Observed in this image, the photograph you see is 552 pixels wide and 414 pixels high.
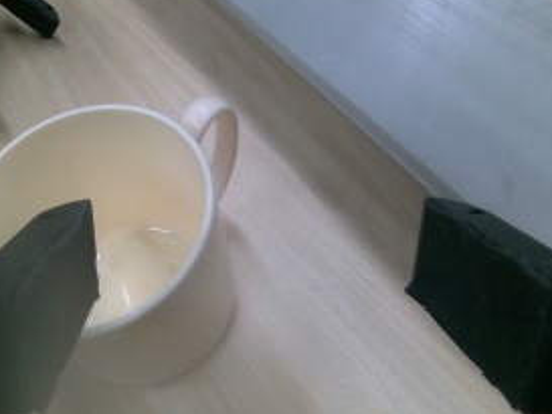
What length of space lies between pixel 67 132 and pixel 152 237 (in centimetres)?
8.5

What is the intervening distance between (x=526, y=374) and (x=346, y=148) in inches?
7.33

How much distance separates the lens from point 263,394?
0.19 metres

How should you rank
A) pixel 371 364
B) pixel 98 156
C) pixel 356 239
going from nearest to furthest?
pixel 98 156, pixel 371 364, pixel 356 239

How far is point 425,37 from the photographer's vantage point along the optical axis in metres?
0.27

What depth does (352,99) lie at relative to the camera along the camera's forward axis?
0.25 metres

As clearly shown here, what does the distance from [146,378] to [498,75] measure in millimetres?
239

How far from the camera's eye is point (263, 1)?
29.1 cm

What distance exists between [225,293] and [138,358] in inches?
1.82

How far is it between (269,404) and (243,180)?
0.368ft

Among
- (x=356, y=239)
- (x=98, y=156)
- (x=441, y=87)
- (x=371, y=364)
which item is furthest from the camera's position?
(x=441, y=87)

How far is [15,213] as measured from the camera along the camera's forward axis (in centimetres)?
14.8

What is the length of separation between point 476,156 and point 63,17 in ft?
0.96

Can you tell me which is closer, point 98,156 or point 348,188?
point 98,156

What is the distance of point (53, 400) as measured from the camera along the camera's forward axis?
18.4 centimetres

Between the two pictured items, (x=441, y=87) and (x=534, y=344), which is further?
(x=441, y=87)

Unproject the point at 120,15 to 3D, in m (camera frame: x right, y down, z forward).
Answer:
(-0.115, -0.142, 0.308)

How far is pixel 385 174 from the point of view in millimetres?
244

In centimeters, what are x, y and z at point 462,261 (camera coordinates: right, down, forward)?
(3.4, 1.0, 8.7)

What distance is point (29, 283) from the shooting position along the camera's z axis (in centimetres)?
6.4

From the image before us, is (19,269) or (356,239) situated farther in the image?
(356,239)

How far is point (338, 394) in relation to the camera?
7.51 inches

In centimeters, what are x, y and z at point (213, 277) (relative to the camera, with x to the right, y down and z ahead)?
(-2.2, 2.4, 15.2)
